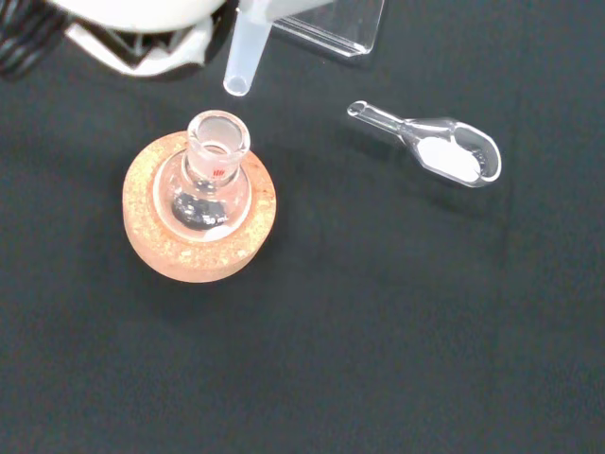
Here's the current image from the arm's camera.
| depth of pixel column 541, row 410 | 34.5 cm. |
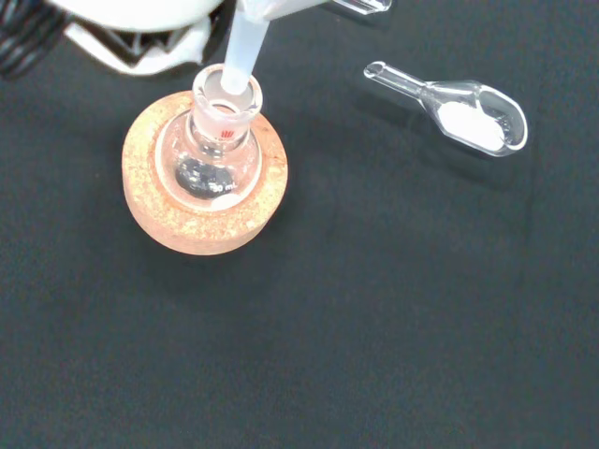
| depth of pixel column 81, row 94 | 29.5 cm. |
